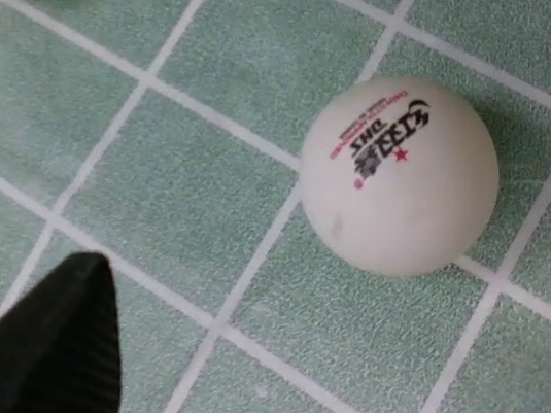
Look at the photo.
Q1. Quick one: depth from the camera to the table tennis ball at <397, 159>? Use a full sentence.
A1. The table tennis ball at <397, 159> appears at a camera distance of 16.9 cm.

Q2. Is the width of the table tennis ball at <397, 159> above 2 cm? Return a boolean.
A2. true

